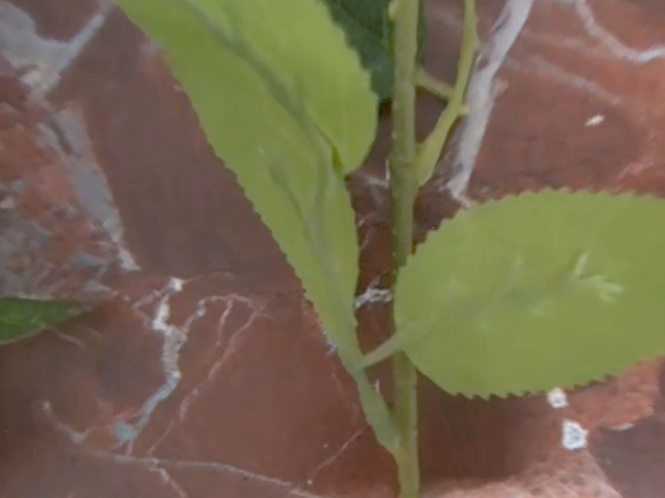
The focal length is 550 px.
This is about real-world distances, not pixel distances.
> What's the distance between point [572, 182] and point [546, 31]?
The distance is about 29 mm.
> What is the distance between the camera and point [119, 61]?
The camera is 123 mm from point [119, 61].
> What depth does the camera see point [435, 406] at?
Somewhere near 113 mm.
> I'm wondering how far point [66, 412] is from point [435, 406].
Straight line: 76 mm.
